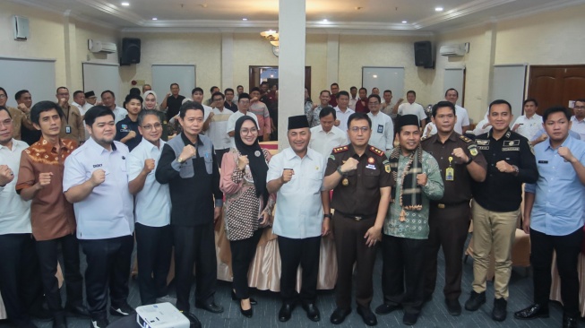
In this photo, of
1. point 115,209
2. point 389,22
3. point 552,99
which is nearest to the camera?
point 115,209

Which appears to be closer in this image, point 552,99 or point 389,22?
point 552,99

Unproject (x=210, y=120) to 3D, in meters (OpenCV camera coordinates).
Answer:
(-1.17, -0.63, 7.00)

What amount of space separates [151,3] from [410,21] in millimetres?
6331

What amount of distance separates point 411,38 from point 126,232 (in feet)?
38.6

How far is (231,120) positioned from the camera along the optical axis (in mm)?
6723

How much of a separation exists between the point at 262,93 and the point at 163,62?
382 cm

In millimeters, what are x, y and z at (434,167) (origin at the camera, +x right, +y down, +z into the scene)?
(1002, 22, 3416)

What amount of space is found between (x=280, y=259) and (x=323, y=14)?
8379 millimetres

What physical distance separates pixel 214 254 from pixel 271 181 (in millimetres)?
744

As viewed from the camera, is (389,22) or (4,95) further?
(389,22)

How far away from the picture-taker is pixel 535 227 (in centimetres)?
355

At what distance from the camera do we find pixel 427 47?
1300cm

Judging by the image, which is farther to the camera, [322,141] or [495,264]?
[322,141]

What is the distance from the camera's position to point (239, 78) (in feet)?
44.2

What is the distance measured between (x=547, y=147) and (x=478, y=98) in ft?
25.1

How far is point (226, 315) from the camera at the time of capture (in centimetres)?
375

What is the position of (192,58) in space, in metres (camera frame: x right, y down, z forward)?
(-2.76, -2.89, 13.34)

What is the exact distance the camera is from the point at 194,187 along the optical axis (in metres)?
3.35

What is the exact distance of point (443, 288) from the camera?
4254 millimetres

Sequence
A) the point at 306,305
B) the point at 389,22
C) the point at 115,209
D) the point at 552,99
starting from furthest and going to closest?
the point at 389,22, the point at 552,99, the point at 306,305, the point at 115,209

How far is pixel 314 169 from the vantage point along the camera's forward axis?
3494 millimetres

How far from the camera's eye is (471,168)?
3410 mm
